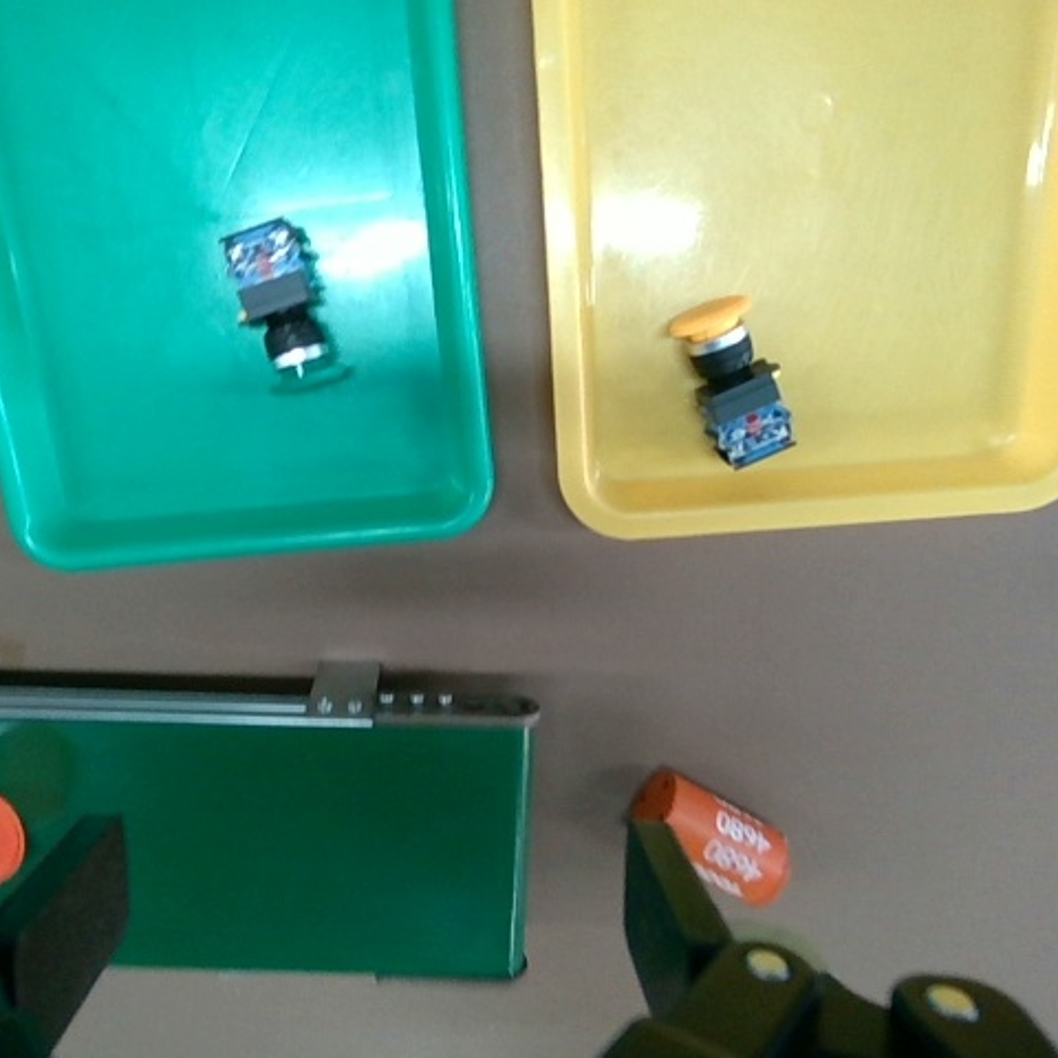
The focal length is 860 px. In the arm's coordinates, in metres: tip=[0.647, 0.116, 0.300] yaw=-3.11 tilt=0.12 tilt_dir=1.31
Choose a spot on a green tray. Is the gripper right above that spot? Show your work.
Green tray: at (104, 137)
Going straight down, the gripper lands at: (432, 522)
Offset right in the picture ≈ -0.157 m
Offset up in the picture ≈ 0.190 m
Picture right, in the arm's axes = (cos(yaw), sin(yaw)) = (cos(-3.11), sin(-3.11)) = (-1.000, -0.032)
Picture up, in the arm's axes = (-sin(yaw), cos(yaw)) = (0.032, -1.000)
Move = offset right × picture right + offset up × picture up = -0.157 × (-1.000, -0.032) + 0.190 × (0.032, -1.000) = (0.163, -0.185) m
New position = tip + move = (0.647, 0.116) + (0.163, -0.185) = (0.810, -0.069) m
Distance to move = √(0.163² + (-0.185)²) = 0.247 m
Lined up (within 0.02 m)? 0.247 ≥ 0.02, so no
